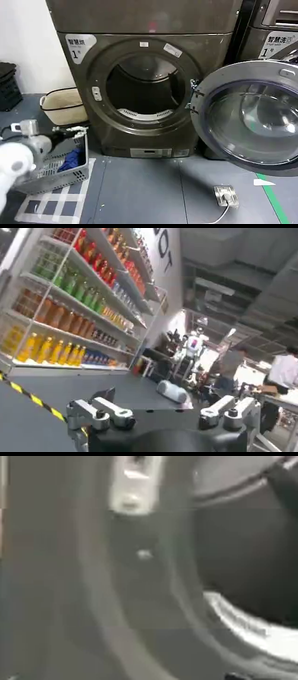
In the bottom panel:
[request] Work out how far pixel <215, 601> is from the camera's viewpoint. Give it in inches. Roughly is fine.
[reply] 16
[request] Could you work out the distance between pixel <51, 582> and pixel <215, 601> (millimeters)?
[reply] 141
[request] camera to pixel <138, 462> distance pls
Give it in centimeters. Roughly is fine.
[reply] 32
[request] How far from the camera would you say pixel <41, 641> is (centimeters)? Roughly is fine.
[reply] 40
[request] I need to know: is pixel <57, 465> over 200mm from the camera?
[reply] Yes
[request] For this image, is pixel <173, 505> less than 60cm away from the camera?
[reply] Yes
